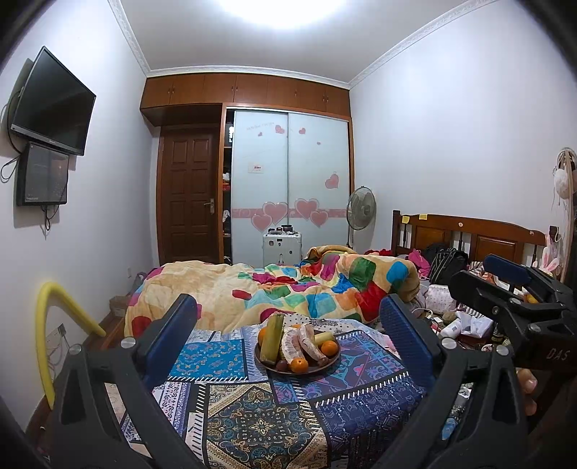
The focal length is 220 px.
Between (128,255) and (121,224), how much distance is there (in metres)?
0.355

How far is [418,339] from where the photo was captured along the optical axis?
0.078 metres

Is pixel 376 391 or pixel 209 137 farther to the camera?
pixel 209 137

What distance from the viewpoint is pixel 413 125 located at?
1.526 m

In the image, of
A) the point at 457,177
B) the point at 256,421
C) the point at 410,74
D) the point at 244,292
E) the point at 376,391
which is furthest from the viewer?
the point at 410,74

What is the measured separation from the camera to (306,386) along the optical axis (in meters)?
0.350

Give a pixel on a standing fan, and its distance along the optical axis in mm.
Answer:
[361,209], 2058 mm

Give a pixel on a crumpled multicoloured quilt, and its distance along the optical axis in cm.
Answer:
(274, 289), 100.7 cm

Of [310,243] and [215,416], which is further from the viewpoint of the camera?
[310,243]

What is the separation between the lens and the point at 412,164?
1.622 m

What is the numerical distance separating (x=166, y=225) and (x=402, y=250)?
9.180 ft

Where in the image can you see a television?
[51,101]

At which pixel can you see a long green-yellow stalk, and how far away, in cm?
[272,337], 42.1 cm

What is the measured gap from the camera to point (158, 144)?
249.0 cm

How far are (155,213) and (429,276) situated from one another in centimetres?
308.4

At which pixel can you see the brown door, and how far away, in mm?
(188,195), 2691 mm

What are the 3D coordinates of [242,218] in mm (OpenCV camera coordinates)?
(-504, -155, 2331)

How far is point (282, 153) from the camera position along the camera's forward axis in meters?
2.357

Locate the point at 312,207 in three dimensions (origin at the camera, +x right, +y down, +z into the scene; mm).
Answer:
(264, -279, 2494)

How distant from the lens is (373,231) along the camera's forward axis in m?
2.261

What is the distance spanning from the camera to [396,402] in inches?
10.64

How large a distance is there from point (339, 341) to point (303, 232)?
1993mm

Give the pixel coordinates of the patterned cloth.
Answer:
[252, 408]
